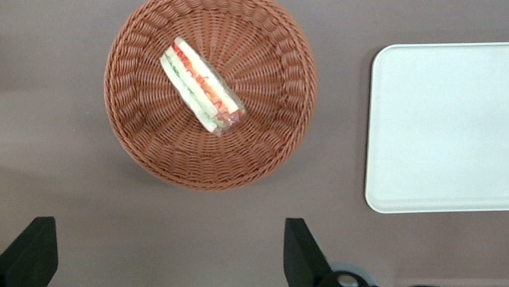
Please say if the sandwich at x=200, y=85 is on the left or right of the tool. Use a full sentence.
In the photo, the sandwich at x=200, y=85 is found to the right of the gripper.
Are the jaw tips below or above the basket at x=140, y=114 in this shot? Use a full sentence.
The jaw tips appear below the basket at x=140, y=114 in the shot.
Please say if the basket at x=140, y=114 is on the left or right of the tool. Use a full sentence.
In the photo, the basket at x=140, y=114 is found to the left of the gripper.
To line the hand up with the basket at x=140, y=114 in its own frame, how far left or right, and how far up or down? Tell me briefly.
Shift 7.9 cm left and 4.0 cm down.
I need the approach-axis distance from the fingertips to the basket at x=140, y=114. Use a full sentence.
Counting only the direction the gripper points, the basket at x=140, y=114 is ahead of the jaw tips by 41.9 cm.
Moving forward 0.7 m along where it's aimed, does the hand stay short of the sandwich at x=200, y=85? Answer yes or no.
no
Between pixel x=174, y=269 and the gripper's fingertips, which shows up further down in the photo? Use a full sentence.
In the photo, pixel x=174, y=269 appears further down.
